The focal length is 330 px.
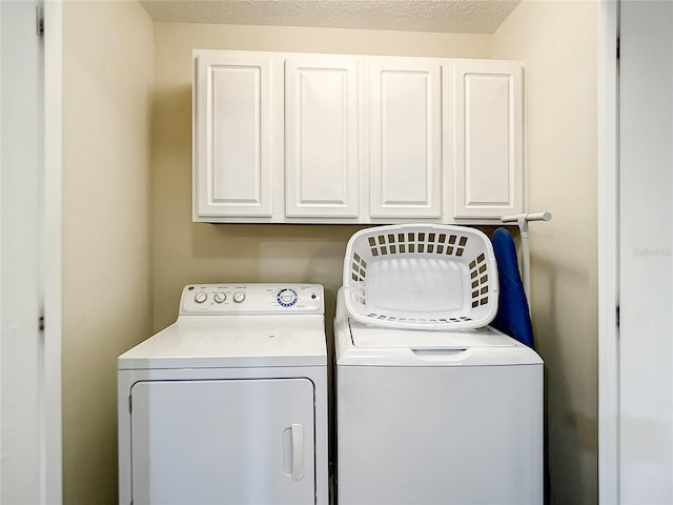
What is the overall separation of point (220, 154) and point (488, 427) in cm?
154

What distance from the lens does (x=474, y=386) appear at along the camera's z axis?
44.1 inches

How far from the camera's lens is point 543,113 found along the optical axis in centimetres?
151

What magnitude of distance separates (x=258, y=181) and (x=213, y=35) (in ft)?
3.20

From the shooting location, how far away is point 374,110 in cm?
158

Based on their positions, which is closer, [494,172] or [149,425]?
[149,425]

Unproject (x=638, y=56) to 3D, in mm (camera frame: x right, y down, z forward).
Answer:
(810, -525, 894)

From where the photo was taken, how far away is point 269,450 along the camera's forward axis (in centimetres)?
106

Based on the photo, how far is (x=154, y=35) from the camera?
1842 mm

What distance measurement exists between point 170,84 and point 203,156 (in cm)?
66

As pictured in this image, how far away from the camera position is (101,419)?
1.39 m

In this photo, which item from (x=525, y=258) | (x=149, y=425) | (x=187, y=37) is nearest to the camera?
(x=149, y=425)

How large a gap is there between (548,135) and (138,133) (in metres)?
1.96

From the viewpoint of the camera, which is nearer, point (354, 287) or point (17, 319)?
point (17, 319)

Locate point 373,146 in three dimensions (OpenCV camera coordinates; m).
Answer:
(0.18, -0.50, 1.59)

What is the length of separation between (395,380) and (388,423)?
14 centimetres

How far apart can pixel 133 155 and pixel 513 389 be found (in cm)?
194

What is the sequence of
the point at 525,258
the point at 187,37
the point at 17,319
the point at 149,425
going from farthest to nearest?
the point at 187,37 > the point at 525,258 > the point at 149,425 > the point at 17,319

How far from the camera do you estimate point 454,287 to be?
4.88 ft

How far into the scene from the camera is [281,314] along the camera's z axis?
163 cm

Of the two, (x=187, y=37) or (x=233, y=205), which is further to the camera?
(x=187, y=37)

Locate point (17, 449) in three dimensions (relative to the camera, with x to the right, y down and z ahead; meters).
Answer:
(-0.76, 0.47, 0.79)

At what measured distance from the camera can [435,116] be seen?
1.59 m
